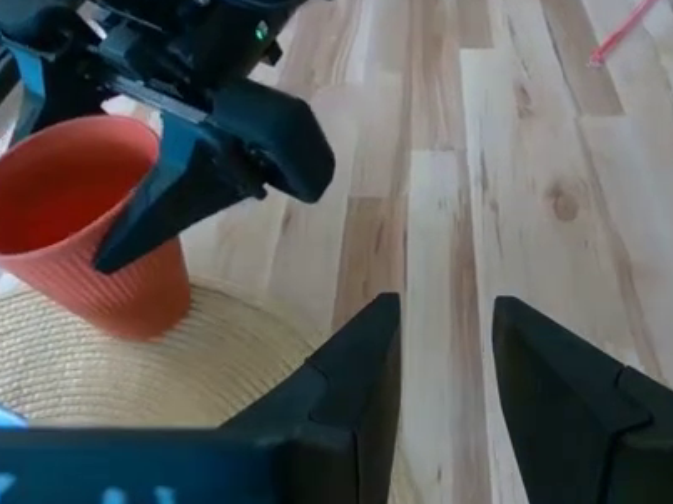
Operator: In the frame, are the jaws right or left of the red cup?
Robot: right
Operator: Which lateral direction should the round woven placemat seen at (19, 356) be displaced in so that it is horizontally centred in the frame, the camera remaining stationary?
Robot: right
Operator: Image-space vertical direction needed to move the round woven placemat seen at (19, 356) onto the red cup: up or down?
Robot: up
